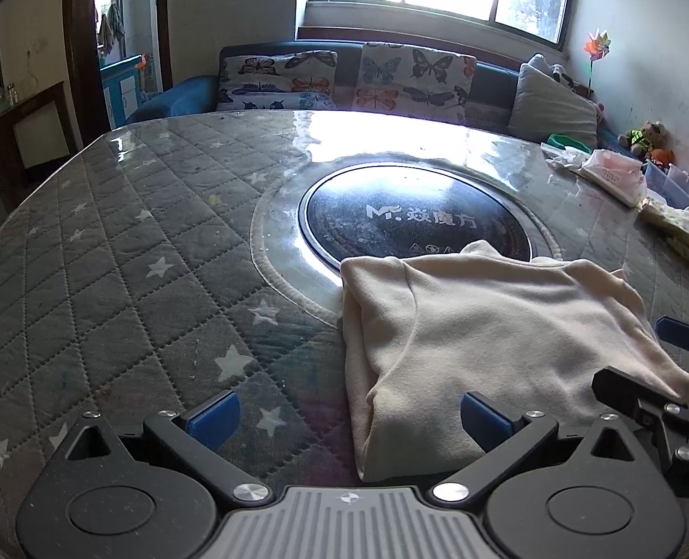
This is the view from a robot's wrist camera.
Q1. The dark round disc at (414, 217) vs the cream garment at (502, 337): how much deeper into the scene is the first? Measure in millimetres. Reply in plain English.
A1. Taking the cream garment at (502, 337) as the reference, the dark round disc at (414, 217) is farther away by 139 mm.

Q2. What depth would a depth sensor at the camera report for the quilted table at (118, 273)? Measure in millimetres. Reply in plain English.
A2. The distance between the lens and the quilted table at (118, 273) is 245 mm.

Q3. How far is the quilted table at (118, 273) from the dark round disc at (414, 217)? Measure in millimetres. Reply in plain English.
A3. Going straight from the quilted table at (118, 273) to the dark round disc at (414, 217) covers 276 mm.

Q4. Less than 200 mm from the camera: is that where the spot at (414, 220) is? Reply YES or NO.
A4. NO

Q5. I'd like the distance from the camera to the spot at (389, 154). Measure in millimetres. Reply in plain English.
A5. The spot at (389, 154) is at a depth of 435 mm.

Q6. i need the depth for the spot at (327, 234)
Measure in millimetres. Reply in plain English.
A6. The camera sees the spot at (327, 234) at a depth of 298 mm.

